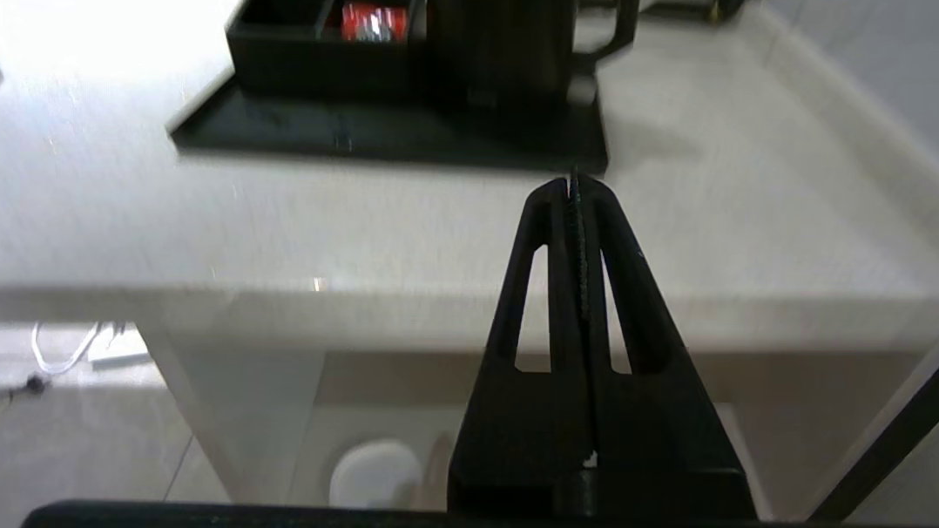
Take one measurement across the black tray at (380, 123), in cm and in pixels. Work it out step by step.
Actual size: about 35.3 cm
Edges: (188, 116), (604, 133)
Size in the image = sqrt((604 - 188)^2 + (133 - 116)^2) = 416 px
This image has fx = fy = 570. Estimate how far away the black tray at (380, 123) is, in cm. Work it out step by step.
Depth = focal length * actual size / size in the image = 570 * 35.3 / 416 = 48.4 cm
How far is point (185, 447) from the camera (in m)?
1.157
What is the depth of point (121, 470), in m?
1.114
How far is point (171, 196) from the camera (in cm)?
40.0
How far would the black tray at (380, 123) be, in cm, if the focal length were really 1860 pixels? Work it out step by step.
Depth = focal length * actual size / size in the image = 1860 * 35.3 / 416 = 157.8 cm
